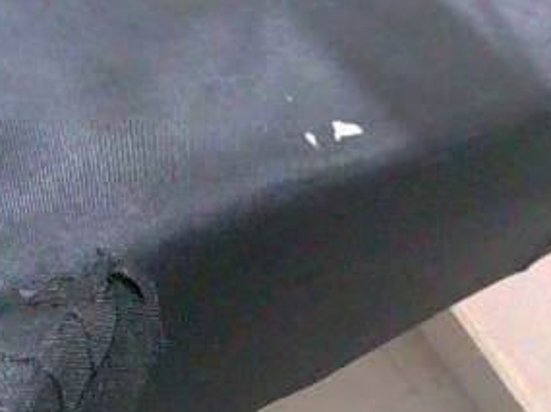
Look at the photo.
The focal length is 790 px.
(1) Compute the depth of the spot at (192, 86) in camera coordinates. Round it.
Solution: 18 cm
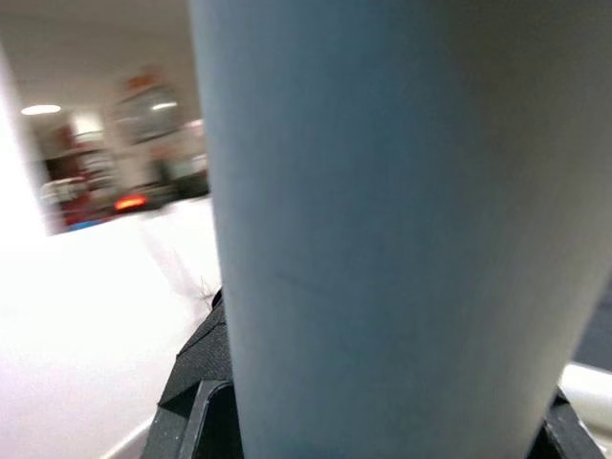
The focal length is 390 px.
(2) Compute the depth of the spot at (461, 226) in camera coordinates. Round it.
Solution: 4 cm
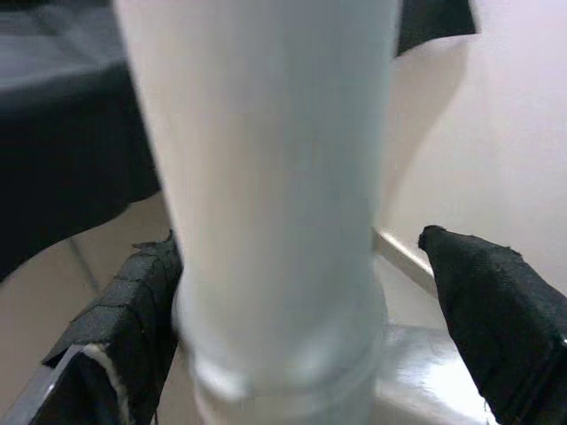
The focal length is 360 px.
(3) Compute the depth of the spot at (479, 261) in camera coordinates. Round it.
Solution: 8 cm
